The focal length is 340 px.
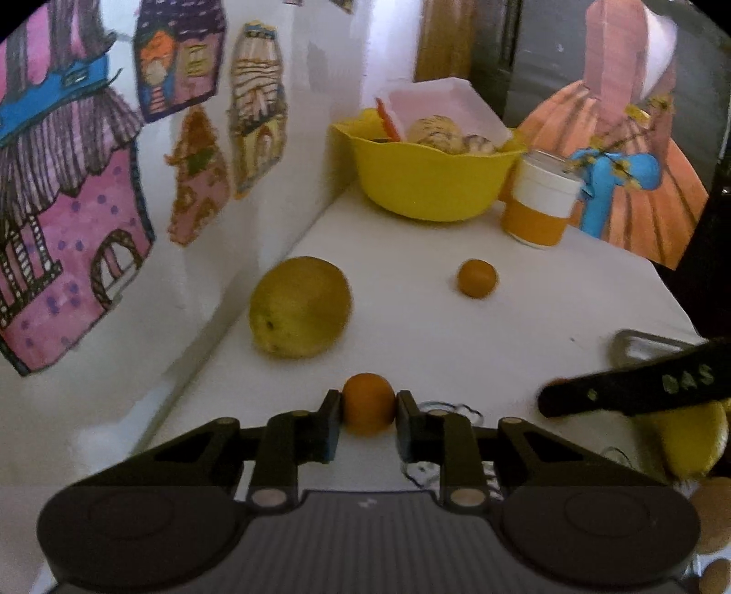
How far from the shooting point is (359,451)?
0.500 ft

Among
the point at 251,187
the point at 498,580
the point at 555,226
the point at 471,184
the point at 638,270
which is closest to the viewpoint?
the point at 498,580

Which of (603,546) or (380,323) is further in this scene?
(380,323)

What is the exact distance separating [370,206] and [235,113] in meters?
0.249

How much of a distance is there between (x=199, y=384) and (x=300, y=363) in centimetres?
5.9

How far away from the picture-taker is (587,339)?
23.5cm

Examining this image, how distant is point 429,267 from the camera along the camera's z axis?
0.287 metres

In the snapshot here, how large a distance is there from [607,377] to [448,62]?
437 mm

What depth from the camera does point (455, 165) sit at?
0.272 meters

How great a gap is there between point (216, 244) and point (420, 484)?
15.2 centimetres

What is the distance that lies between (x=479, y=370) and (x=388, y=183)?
0.206 meters

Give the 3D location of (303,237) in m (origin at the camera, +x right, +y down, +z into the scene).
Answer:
(-0.059, -0.073, 0.305)

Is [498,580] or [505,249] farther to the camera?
[505,249]

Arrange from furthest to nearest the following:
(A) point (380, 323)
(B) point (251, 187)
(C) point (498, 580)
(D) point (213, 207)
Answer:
(A) point (380, 323), (B) point (251, 187), (D) point (213, 207), (C) point (498, 580)

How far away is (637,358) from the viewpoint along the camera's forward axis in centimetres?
21.7

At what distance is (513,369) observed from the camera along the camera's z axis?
0.204m

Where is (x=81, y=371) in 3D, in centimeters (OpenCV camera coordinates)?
(-9.8, 1.9, 8.4)

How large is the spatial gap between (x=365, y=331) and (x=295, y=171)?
0.141 m

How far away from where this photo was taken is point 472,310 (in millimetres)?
247

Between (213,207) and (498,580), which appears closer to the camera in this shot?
(498,580)

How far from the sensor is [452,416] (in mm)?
103

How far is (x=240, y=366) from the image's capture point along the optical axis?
182 millimetres

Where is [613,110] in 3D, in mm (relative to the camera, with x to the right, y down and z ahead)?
(511, -428, 462)
